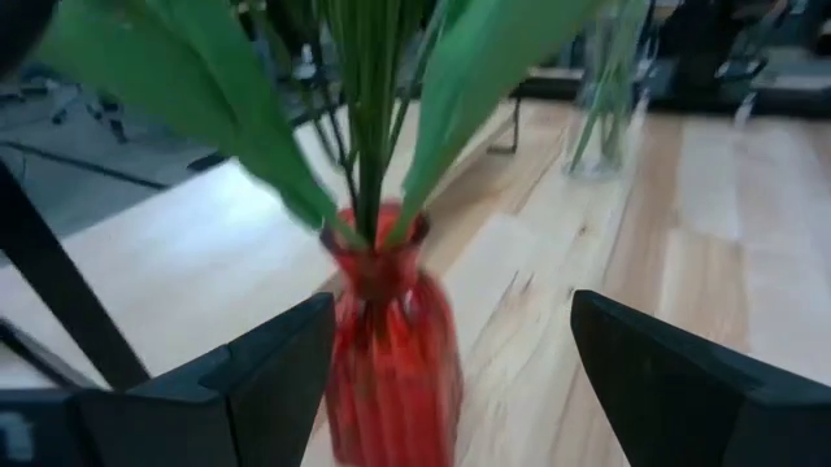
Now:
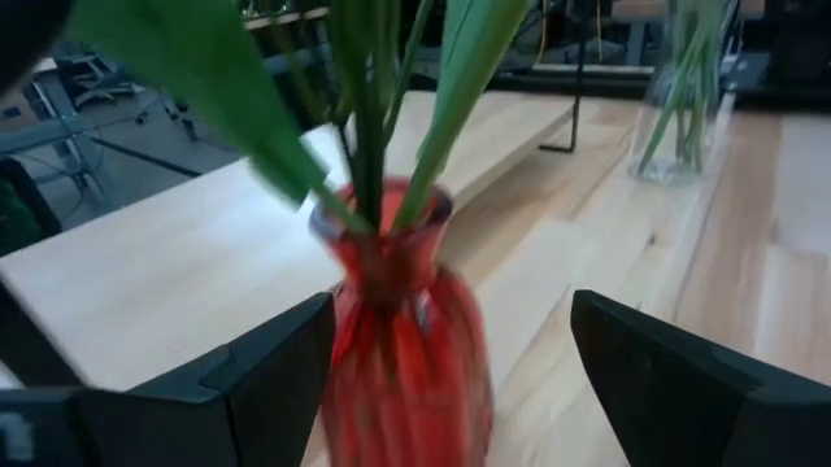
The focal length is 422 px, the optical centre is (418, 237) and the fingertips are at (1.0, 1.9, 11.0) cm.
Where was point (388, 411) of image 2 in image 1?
[383, 390]
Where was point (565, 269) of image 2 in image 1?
[513, 257]
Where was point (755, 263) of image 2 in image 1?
[660, 245]
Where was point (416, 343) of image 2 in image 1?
[404, 333]
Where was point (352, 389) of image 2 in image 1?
[352, 374]
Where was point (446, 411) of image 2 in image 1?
[430, 387]
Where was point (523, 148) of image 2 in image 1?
[474, 153]
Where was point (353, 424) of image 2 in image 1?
[353, 401]
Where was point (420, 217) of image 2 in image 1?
[407, 234]
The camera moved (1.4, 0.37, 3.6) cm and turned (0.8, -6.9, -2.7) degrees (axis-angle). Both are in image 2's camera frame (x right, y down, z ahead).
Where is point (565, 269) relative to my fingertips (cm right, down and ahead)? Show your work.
In image 1: (513, 257)
Lens distortion: small
Without the rotation = (513, 257) rotated by (-0.8, 6.9, 2.7) degrees = (567, 270)
Disparity in x = 567 - 565 = 2 px, too small to triangulate
Depth: about 25.4 cm
Right of the camera = (x - centre x) * depth / focal length = (565 - 418) * 25.4 / 422 = 8.8 cm
Down from the camera = (y - centre y) * depth / focal length = (269 - 237) * 25.4 / 422 = 1.9 cm
From the fingertips = (right, down, depth) - fingertips = (8.8, 1.9, 25.4) - (1.0, 1.9, 11.0) = (7.8, 0.0, 14.4) cm
Between the fingers? no
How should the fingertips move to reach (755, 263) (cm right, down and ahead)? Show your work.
In image 1: (660, 245)
Lens distortion: small
Without the rotation = (660, 245) rotated by (-0.8, 6.9, 2.7) degrees = (732, 265)
Disparity in x = 732 - 755 = -23 px
Pixels from centre = 732 - 418 = 314 px
Depth = (focal length * move right - pixels from centre * move ahead) / disparity = (422 * 1.4 - 314 * 3.6) / (-23) = (590.8 - 1130.4) / (-23) = -539.6 / (-23) = 23.5 cm
Right of the camera: about 19.1 cm
Down from the camera: about 1.5 cm
From the fingertips = (right, down, depth) - fingertips = (19.1, 1.5, 23.5) - (1.0, 1.9, 11.0) = (18.1, -0.4, 12.5) cm
Between the fingers? no
